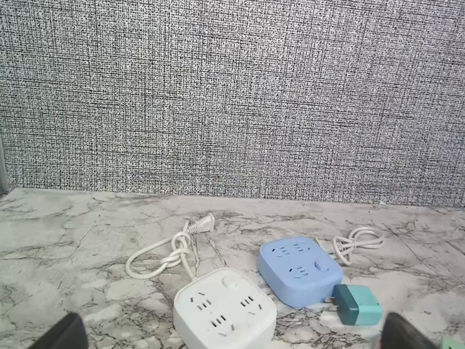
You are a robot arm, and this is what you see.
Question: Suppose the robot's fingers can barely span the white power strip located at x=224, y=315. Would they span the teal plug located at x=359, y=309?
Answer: yes

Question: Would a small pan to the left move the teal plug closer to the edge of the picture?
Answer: yes

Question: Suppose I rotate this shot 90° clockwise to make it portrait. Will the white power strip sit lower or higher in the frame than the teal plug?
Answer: higher

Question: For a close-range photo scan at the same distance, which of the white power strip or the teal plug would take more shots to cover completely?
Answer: the white power strip

